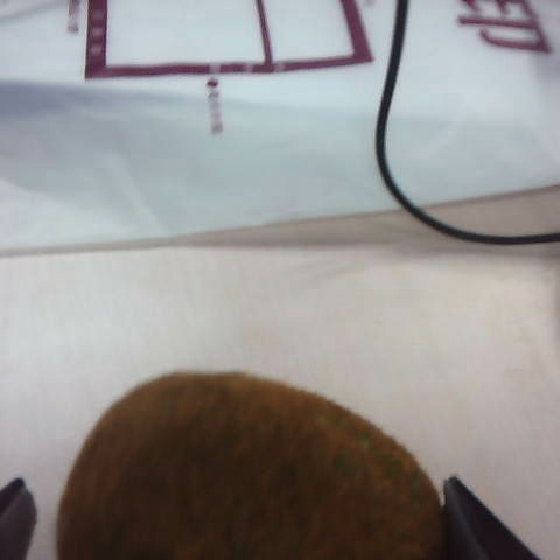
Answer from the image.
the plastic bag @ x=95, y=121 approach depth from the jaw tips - 0.11 meters
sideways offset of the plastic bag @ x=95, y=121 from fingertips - Left by 0.05 meters
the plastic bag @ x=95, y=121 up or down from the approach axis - Up
